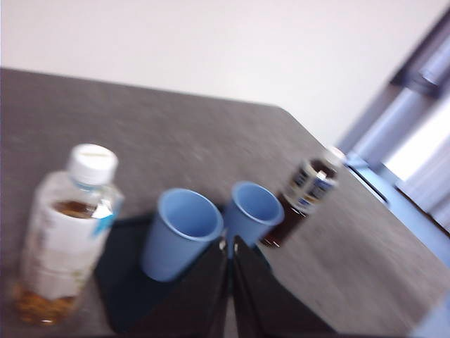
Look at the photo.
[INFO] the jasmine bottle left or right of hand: Left.
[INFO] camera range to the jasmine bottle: 25.5 cm.
